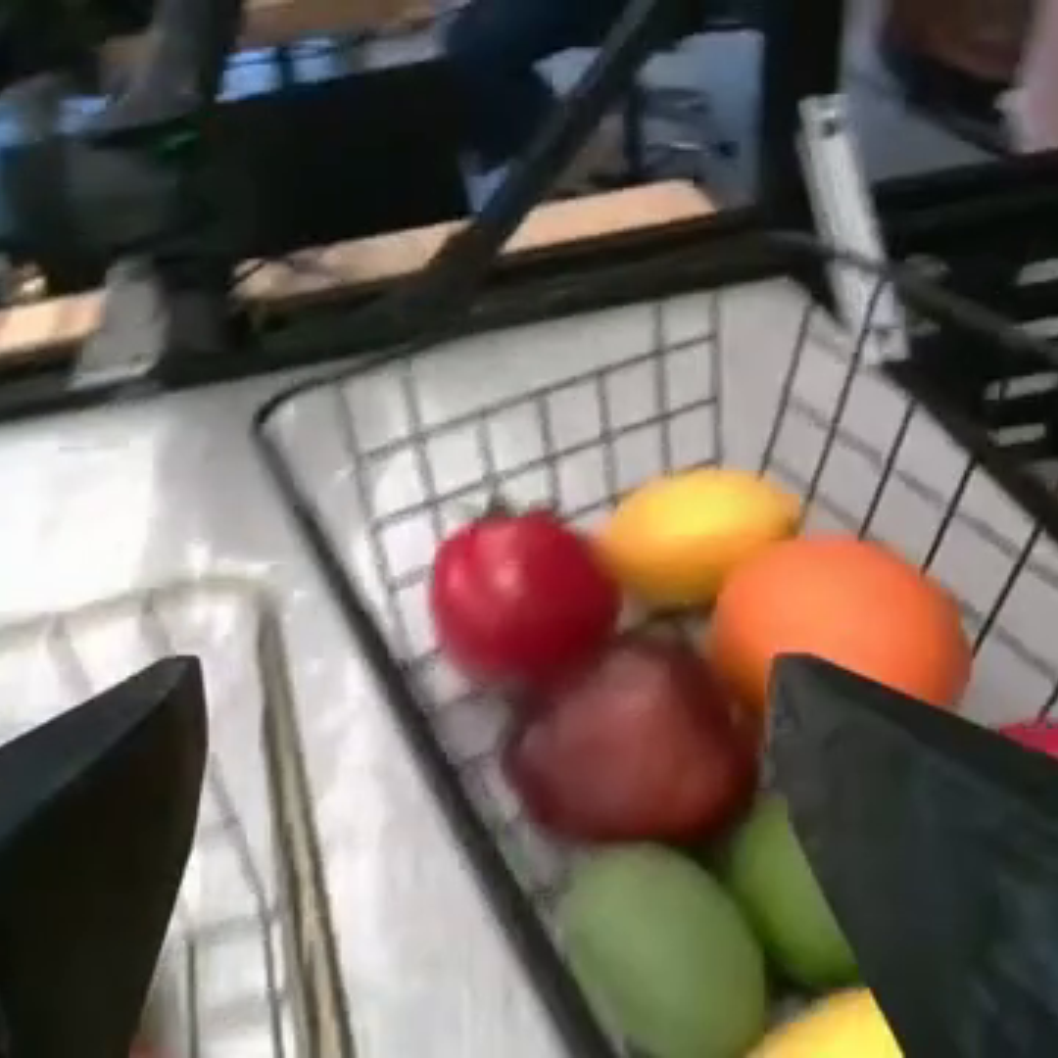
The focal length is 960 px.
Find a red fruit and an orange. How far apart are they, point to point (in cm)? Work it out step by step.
Red fruit: pixel (627, 762), depth: about 27.8 cm
Orange: pixel (830, 601), depth: about 29.0 cm
Gap in the image plane: about 8.0 cm
Depth gap = 29.0 - 27.8 = 1.2 cm
Total distance = sqrt(gap in the image plane^2 + depth gap^2) = sqrt(8.0^2 + 1.2^2) = 8.1 cm
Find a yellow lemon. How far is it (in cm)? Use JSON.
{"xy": [703, 515], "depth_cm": 36.5}
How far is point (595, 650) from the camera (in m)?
0.308
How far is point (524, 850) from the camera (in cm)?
32.1
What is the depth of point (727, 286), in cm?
60.2
